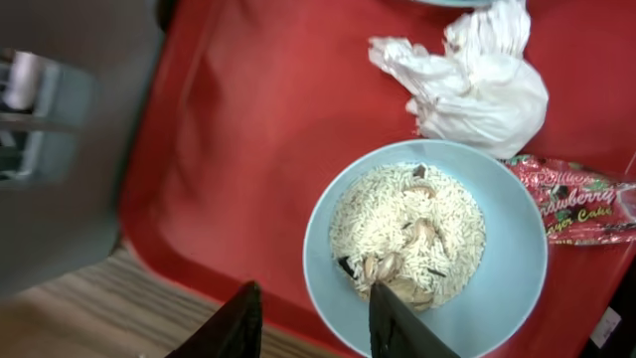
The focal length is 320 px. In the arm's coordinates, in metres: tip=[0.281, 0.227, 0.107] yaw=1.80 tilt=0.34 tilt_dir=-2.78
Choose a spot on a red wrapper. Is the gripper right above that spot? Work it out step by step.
Red wrapper: pixel (586, 203)
Going straight down, the gripper lands at: (322, 226)
Offset right in the image ≈ 0.150 m
Offset up in the image ≈ 0.013 m
Image right, in the arm's axes = (cos(yaw), sin(yaw)) = (cos(1.80), sin(1.80)) = (-0.227, 0.974)
Image up, in the arm's axes = (-sin(yaw), cos(yaw)) = (-0.974, -0.227)
Move = offset right · image right + offset up · image up = 0.150 · (-0.227, 0.974) + 0.013 · (-0.974, -0.227) = (-0.047, 0.143) m
New position = tip + move = (0.281, 0.227) + (-0.047, 0.143) = (0.234, 0.370) m
Length of the move = √((-0.047)² + 0.143²) = 0.151 m
Lined up (within 0.02 m)? 0.151 ≥ 0.02, so no
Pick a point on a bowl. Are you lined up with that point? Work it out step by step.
Bowl: pixel (478, 319)
Going straight down, the gripper lands at: (322, 226)
Offset right in the image ≈ 0.087 m
Offset up in the image ≈ -0.050 m
Image right, in the arm's axes = (cos(yaw), sin(yaw)) = (cos(1.80), sin(1.80)) = (-0.227, 0.974)
Image up, in the arm's axes = (-sin(yaw), cos(yaw)) = (-0.974, -0.227)
Move = offset right · image right + offset up · image up = 0.087 · (-0.227, 0.974) + (-0.050) · (-0.974, -0.227) = (0.029, 0.096) m
New position = tip + move = (0.281, 0.227) + (0.029, 0.096) = (0.310, 0.323) m
Length of the move = √(0.029² + 0.096²) = 0.100 m
Lined up (within 0.02 m)? 0.100 ≥ 0.02, so no
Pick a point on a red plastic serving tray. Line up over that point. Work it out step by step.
Red plastic serving tray: pixel (274, 104)
Going straight down, the gripper lands at: (322, 226)
Offset right in the image ≈ -0.032 m
Offset up in the image ≈ 0.070 m
Image right, in the arm's axes = (cos(yaw), sin(yaw)) = (cos(1.80), sin(1.80)) = (-0.227, 0.974)
Image up, in the arm's axes = (-sin(yaw), cos(yaw)) = (-0.974, -0.227)
Move = offset right · image right + offset up · image up = -0.032 · (-0.227, 0.974) + 0.070 · (-0.974, -0.227) = (-0.061, -0.047) m
New position = tip + move = (0.281, 0.227) + (-0.061, -0.047) = (0.220, 0.180) m
Length of the move = √((-0.061)² + (-0.047)²) = 0.077 m
Lined up before the move (within 0.02 m)? 0.077 ≥ 0.02, so no
